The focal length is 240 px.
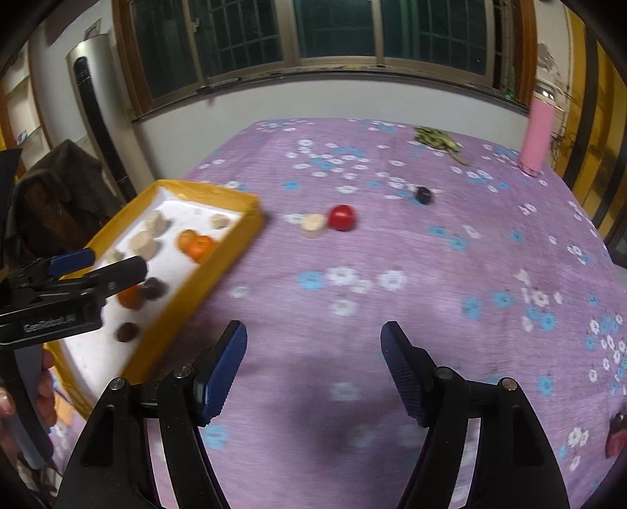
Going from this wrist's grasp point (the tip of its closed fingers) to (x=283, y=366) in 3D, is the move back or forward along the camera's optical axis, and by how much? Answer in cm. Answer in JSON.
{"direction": "forward", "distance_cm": 5.0}

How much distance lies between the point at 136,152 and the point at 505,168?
2.101 metres

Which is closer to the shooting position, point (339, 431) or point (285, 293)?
point (339, 431)

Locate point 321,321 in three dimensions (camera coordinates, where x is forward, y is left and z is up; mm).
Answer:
(203, -9, -52)

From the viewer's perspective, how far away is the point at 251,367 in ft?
0.591

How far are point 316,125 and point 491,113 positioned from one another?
1.038 meters

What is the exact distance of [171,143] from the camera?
4.759 feet

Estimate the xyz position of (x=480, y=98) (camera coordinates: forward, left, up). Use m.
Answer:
(0.766, -0.840, 0.811)

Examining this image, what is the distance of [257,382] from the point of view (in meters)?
0.171

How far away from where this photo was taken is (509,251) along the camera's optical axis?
0.226m

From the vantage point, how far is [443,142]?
41.2cm

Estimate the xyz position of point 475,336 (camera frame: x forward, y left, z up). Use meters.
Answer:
(0.171, -0.147, -0.067)

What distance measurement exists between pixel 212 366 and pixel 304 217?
24.4 cm

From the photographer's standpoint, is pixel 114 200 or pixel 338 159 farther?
pixel 114 200

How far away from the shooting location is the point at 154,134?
1.402m

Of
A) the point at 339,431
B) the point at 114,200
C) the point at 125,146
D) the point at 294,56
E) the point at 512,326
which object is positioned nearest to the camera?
the point at 339,431

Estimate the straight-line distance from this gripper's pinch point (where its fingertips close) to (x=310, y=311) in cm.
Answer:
8.2

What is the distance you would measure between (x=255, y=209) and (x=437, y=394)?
25.4cm

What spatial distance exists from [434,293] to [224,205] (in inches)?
11.03

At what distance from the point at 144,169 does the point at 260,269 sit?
1.900 meters

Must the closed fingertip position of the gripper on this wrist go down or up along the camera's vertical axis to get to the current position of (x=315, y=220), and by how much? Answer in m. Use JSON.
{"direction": "up", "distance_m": 0.082}

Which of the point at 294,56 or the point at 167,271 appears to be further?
the point at 294,56

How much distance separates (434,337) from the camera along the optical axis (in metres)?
0.179

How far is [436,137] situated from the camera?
0.416 m

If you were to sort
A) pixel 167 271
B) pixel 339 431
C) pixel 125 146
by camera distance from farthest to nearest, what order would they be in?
pixel 125 146 > pixel 167 271 > pixel 339 431

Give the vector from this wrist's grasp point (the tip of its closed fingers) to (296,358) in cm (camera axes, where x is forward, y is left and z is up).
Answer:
(5.4, 1.3, -4.2)

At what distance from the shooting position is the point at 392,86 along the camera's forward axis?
90.6 cm
